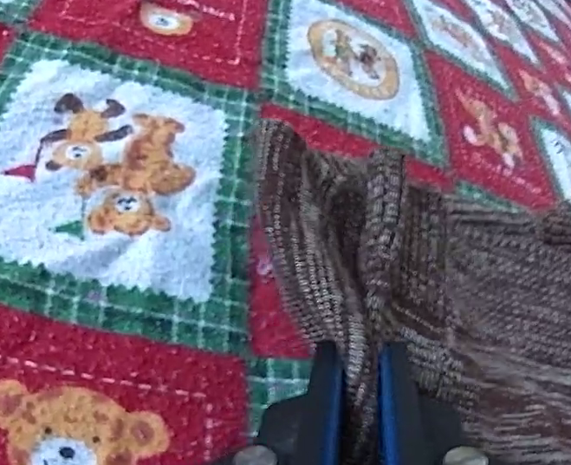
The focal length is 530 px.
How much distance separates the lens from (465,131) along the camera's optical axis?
252mm

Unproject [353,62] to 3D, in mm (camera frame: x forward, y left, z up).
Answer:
(231, -29, 77)

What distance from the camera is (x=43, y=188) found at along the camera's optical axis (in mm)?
136

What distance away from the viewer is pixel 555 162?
300mm

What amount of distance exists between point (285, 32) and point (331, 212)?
0.113 m

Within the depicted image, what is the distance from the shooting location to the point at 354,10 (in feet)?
0.858

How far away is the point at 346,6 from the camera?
0.259 m

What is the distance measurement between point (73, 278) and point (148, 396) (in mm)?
35

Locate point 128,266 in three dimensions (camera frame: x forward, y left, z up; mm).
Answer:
(136, 42, -9)

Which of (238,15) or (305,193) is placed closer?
(305,193)

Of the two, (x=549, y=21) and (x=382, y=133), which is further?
(x=549, y=21)

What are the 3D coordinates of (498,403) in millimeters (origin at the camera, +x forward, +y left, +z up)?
(143, -62, -52)

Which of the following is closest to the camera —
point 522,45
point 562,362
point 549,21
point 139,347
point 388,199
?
point 139,347

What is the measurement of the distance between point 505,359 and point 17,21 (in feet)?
0.664

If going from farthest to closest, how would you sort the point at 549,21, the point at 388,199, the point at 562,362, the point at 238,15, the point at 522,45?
the point at 549,21
the point at 522,45
the point at 238,15
the point at 562,362
the point at 388,199

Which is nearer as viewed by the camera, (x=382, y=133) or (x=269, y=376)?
(x=269, y=376)

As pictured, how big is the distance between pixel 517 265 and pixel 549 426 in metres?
0.063

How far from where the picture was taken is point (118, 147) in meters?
0.153

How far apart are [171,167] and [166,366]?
0.200 ft

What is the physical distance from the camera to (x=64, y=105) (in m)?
0.152

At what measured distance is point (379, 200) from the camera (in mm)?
146

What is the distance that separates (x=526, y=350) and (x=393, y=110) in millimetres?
118

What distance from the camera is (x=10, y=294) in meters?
0.118
